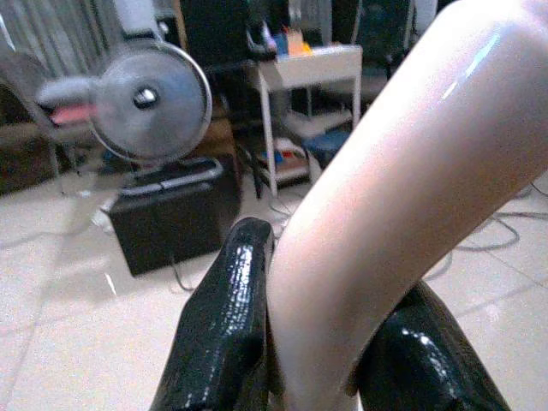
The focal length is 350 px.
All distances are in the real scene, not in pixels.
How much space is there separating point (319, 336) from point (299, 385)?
1.2 cm

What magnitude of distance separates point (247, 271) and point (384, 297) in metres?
0.024

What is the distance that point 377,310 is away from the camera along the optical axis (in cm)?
5.9

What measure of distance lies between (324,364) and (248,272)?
0.021m

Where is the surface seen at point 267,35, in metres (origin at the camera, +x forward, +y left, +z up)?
(1.374, 0.025, 0.665)

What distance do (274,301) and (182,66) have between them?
1.229 m

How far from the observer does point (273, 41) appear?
1.381m

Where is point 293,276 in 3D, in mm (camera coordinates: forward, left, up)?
(60, -3, -13)

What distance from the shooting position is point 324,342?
0.200ft

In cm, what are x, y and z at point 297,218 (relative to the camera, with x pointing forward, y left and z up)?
(6.6, -0.4, -0.3)

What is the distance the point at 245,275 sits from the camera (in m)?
0.063

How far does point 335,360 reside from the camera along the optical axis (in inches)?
2.44

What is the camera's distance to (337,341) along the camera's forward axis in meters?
0.061

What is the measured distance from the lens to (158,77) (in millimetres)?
1145

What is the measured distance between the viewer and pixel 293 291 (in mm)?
60

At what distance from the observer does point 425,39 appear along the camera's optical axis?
67mm

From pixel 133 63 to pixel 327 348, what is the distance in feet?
4.191
